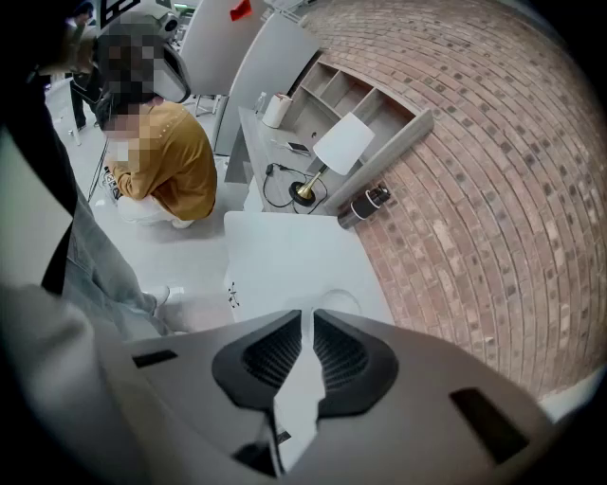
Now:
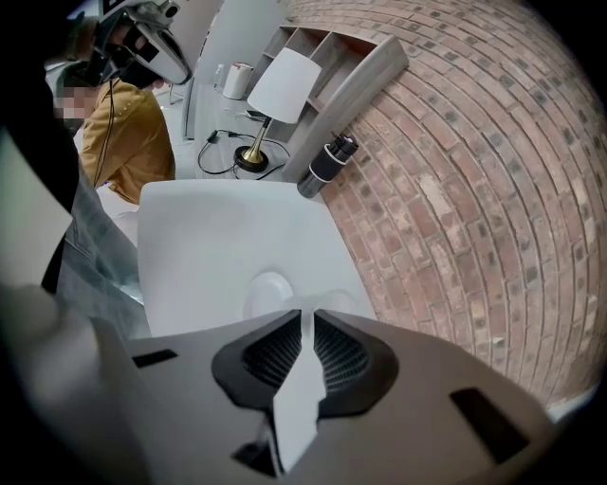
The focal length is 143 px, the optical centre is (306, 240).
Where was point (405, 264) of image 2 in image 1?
[419, 283]
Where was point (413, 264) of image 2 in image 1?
[425, 283]
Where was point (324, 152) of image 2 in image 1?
[365, 197]
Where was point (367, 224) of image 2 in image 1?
[391, 253]
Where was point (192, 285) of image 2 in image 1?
[282, 300]
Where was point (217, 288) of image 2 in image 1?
[300, 302]
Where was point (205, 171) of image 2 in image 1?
[272, 205]
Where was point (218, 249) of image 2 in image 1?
[297, 272]
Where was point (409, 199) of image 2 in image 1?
[424, 236]
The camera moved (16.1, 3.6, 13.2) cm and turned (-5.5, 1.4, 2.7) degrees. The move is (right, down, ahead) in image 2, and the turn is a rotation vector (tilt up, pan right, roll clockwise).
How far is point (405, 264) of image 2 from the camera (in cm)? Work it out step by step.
In image 1: (419, 283)
Lens distortion: too large to triangulate
Estimated depth ≈ 38.8 cm
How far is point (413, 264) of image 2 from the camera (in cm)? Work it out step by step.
In image 1: (425, 283)
Lens distortion: too large to triangulate
Estimated depth ≈ 37.0 cm
